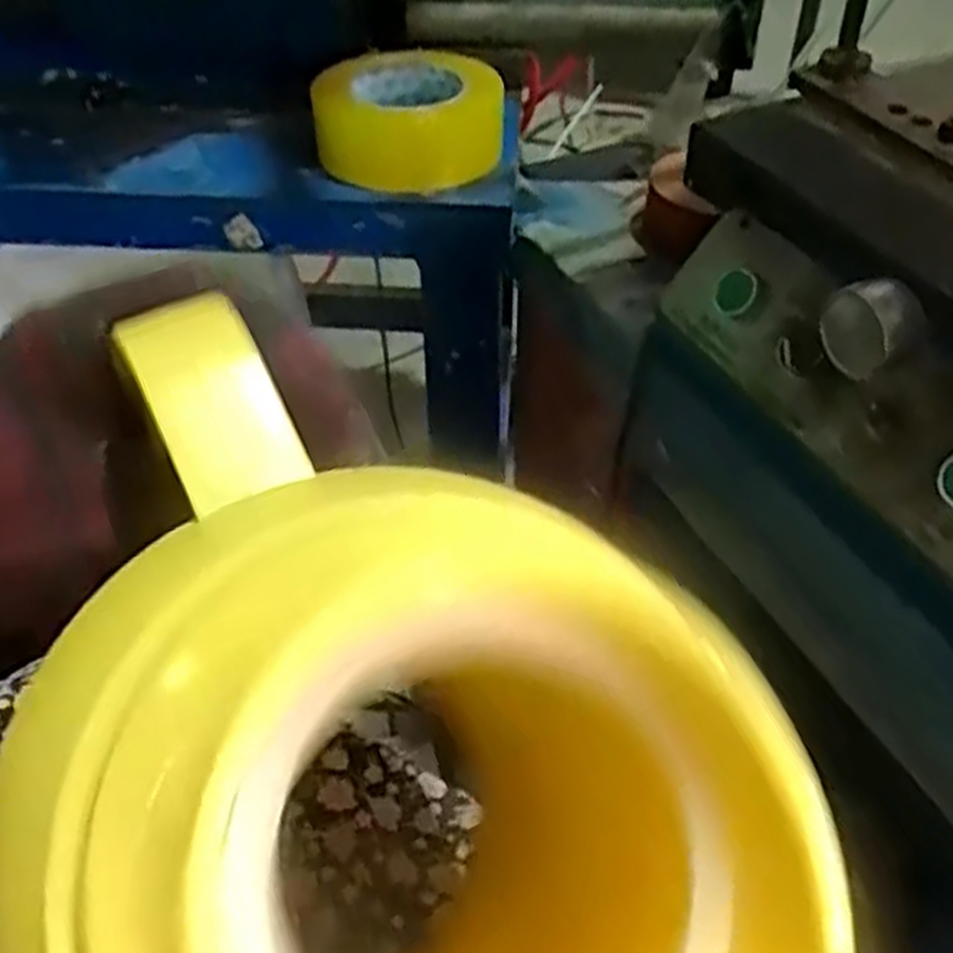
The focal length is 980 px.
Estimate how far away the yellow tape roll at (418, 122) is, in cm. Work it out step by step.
Endpoints: (312, 121), (503, 121)
Physical size ≈ 13.1 cm
Apparent size = 503 - 312 = 191 px
Depth = focal length · physical size / apparent size = 980 · 13.1 / 191 = 67.2 cm
